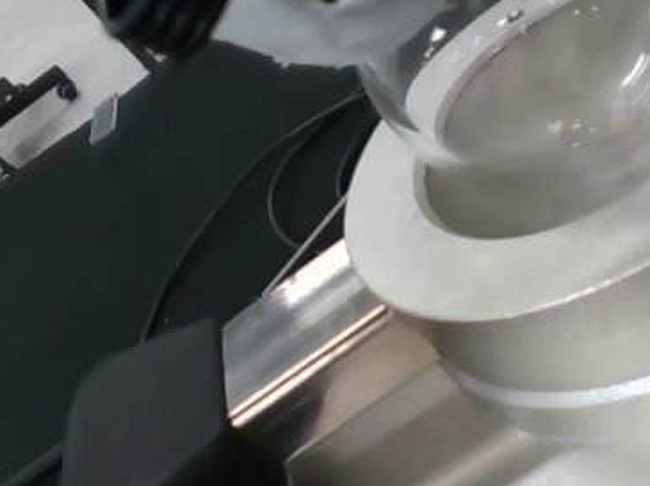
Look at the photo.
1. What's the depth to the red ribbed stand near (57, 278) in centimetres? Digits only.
not in frame
